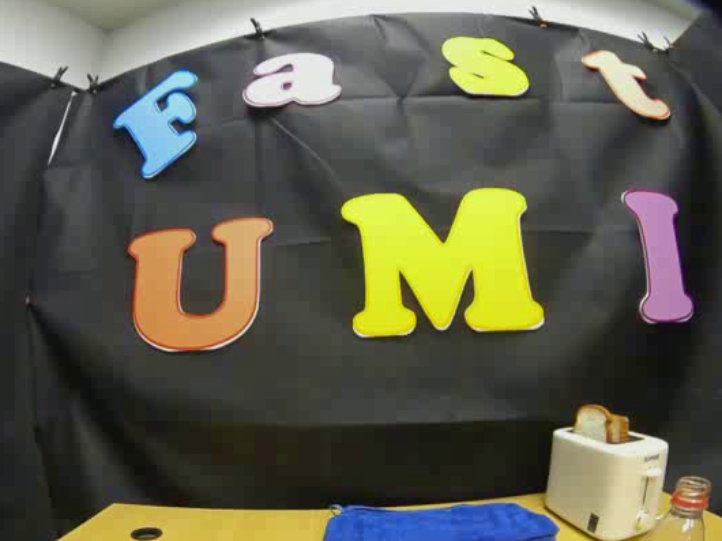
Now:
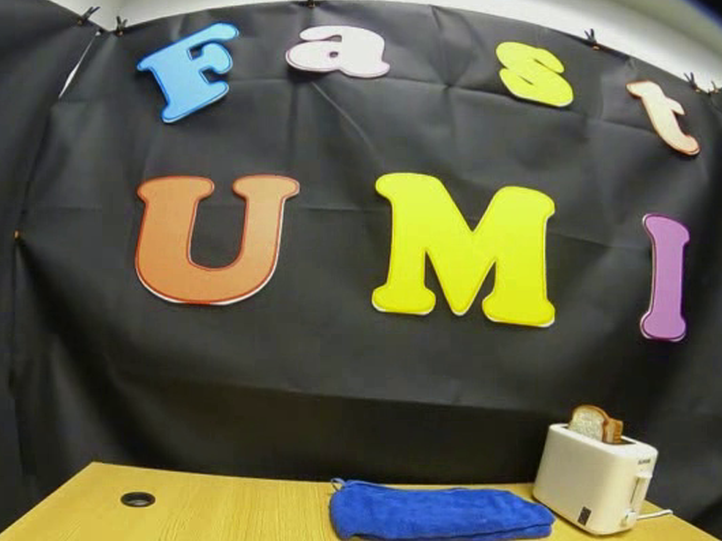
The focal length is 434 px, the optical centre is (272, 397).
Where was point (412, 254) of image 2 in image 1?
[386, 275]
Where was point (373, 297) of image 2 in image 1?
[354, 324]
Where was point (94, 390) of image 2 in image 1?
[112, 436]
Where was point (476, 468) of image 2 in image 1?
[486, 483]
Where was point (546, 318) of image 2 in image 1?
[535, 319]
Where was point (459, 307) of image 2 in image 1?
[441, 322]
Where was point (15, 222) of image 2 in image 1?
[25, 289]
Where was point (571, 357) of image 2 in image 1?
[569, 356]
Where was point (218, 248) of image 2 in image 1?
[205, 295]
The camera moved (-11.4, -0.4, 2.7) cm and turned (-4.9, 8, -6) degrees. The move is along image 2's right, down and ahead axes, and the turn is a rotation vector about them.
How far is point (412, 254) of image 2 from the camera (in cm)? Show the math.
Match in image 1: (386, 275)
Lens distortion: too large to triangulate
Estimated depth ≈ 68.3 cm
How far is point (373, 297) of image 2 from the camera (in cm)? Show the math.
Match in image 1: (354, 324)
Lens distortion: too large to triangulate
Estimated depth ≈ 70.1 cm
